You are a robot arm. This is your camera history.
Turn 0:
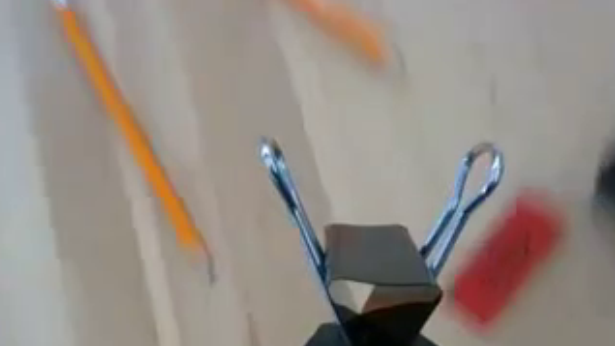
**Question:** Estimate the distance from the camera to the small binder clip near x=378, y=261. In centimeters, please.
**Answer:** 8.9 cm

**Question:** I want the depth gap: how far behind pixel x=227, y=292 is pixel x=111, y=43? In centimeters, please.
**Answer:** 5.7 cm

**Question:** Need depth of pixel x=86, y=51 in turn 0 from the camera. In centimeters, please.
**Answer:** 33.5 cm

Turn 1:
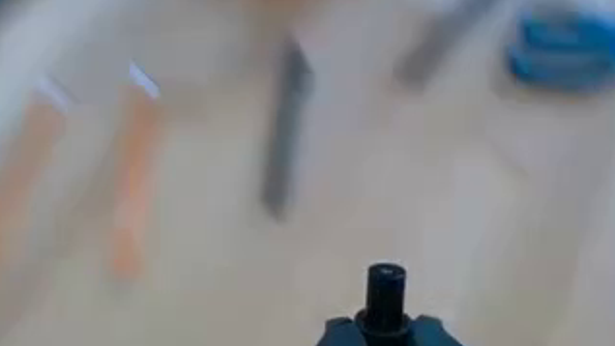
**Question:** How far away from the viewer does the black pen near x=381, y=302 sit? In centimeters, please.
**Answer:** 10.0 cm

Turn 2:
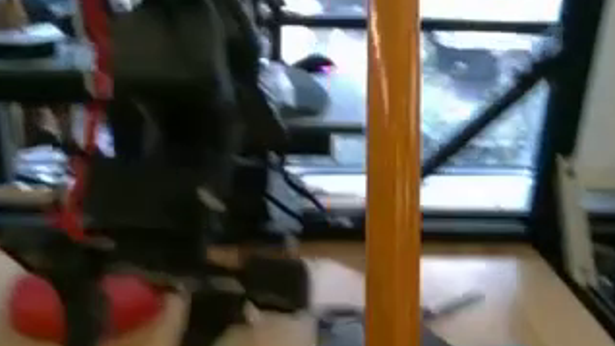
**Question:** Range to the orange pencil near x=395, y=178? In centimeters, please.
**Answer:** 8.4 cm

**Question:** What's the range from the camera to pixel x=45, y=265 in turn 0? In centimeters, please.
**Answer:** 31.9 cm

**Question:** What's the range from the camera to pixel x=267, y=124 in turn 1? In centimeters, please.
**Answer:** 45.0 cm

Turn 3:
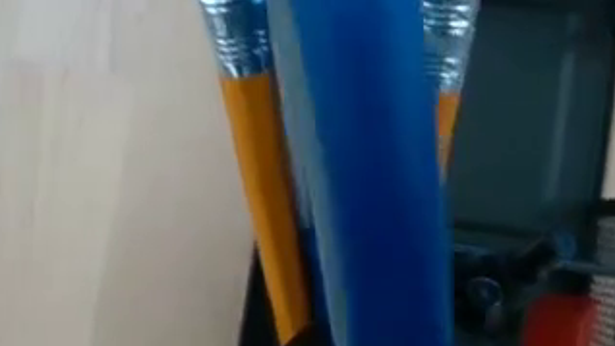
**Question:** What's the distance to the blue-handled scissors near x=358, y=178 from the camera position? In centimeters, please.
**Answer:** 5.8 cm

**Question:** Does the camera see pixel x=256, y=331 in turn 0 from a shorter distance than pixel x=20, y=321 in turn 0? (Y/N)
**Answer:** Y

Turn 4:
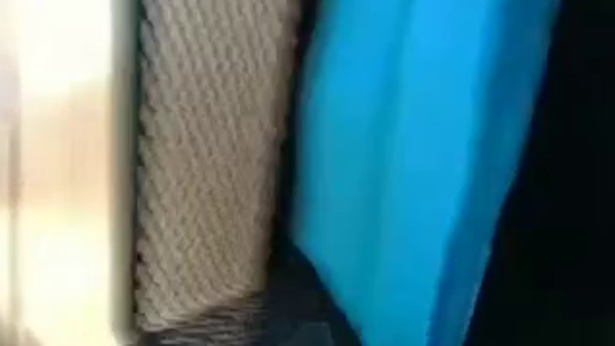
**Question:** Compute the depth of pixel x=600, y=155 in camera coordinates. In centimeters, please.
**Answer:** 11.3 cm

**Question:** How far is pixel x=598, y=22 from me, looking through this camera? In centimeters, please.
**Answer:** 11.0 cm

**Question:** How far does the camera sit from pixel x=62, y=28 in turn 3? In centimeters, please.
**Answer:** 23.1 cm

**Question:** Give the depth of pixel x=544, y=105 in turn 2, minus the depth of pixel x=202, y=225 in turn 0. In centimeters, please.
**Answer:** 45.2 cm

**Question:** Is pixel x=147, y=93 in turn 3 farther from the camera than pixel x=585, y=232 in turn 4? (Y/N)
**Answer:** Y

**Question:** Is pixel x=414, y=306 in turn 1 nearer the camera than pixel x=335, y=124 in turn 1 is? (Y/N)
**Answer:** Y

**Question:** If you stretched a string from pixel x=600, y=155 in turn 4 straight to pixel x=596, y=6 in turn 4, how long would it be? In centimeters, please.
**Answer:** 2.6 cm

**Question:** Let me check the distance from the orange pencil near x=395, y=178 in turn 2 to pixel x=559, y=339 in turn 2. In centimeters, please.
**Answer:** 56.7 cm

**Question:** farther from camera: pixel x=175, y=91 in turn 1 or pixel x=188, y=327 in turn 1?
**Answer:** Pixel x=175, y=91 in turn 1

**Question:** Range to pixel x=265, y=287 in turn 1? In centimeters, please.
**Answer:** 37.0 cm

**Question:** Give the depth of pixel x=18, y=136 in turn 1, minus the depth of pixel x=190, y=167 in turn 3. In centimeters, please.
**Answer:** 25.8 cm

